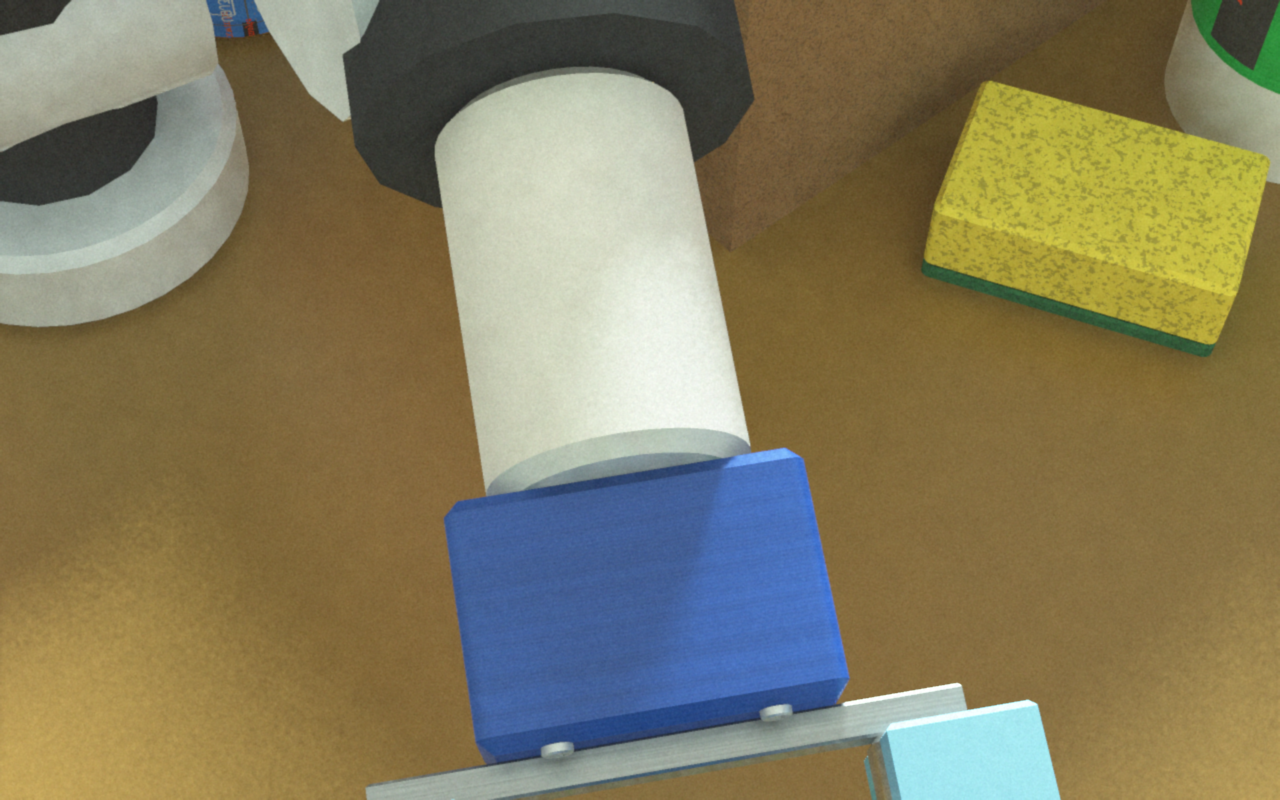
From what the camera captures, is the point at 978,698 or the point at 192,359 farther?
the point at 192,359

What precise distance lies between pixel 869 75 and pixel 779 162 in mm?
42

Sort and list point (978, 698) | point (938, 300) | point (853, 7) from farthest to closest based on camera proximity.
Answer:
point (938, 300)
point (853, 7)
point (978, 698)

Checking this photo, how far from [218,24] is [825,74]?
0.757 ft

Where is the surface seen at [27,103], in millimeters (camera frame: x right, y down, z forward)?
(-181, -88, 564)

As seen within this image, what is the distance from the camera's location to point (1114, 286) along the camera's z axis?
0.615 meters

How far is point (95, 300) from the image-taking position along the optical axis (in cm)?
61.8

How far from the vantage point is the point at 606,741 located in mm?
295

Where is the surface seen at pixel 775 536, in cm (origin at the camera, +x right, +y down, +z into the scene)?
(2.1, 2.1, 29.9)

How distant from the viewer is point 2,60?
550 millimetres

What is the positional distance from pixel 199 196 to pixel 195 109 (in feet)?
0.119

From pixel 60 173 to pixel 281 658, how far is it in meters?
0.173

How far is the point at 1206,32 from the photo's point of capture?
654mm

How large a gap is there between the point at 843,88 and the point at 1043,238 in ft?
0.271

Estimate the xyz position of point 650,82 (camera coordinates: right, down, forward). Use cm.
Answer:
(0.2, -5.4, 32.3)

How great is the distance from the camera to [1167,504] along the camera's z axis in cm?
59.4

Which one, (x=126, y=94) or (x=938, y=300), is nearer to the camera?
(x=126, y=94)

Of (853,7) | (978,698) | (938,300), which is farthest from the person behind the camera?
(938,300)

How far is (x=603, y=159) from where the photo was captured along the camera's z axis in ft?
1.021

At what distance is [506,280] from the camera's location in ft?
1.011

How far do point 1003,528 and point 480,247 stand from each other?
12.37 inches

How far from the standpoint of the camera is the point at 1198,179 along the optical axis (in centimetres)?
62.5

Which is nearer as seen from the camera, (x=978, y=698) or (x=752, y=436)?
(x=978, y=698)
